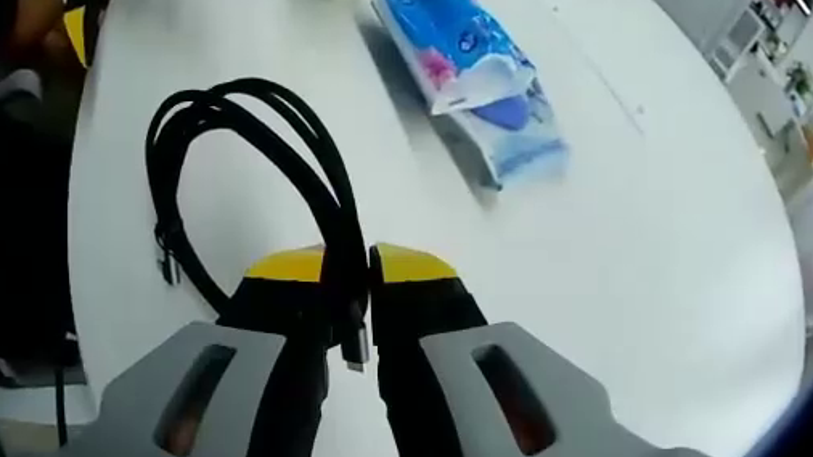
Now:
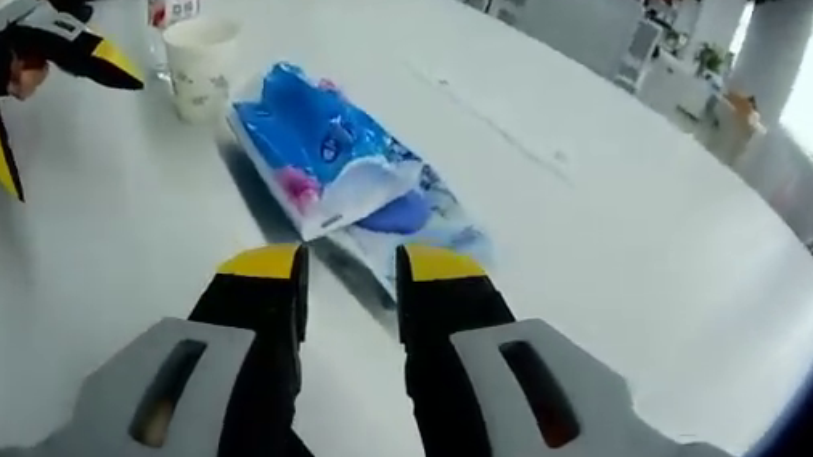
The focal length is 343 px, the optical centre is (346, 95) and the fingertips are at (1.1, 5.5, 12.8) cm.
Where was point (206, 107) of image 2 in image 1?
out of view
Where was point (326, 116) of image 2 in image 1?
[465, 14]
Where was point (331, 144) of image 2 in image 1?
[470, 37]
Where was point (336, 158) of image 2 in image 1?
[472, 50]
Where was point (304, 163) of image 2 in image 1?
[443, 49]
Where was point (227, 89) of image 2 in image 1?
out of view
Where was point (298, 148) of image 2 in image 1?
[438, 36]
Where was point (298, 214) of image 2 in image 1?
[433, 89]
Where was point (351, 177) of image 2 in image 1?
[484, 68]
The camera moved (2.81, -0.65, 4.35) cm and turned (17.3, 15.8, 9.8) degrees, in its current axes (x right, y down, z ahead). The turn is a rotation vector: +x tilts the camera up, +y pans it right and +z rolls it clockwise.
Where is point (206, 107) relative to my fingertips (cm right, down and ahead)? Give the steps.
In image 1: out of view, so can't triangulate
Depth ≈ 29.6 cm
Right of the camera ≈ -12.9 cm
Down from the camera ≈ 1.1 cm
Offset = (right, down, depth) − fingertips = (-12.9, 1.1, 29.6) − (1.1, 5.5, 12.8) = (-14.0, -4.4, 16.8) cm
Between the fingers? no
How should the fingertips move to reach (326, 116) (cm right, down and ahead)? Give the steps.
In image 1: (465, 14)
Lens distortion: too large to triangulate
Depth ≈ 22.7 cm
Right of the camera = (x − centre x) × depth ÷ focal length = (326 − 346) × 22.7 ÷ 343 = -1.3 cm
Down from the camera = (y − centre y) × depth ÷ focal length = (116 − 95) × 22.7 ÷ 343 = 1.4 cm
Offset = (right, down, depth) − fingertips = (-1.3, 1.4, 22.7) − (1.1, 5.5, 12.8) = (-2.4, -4.1, 9.9) cm
Between the fingers? no
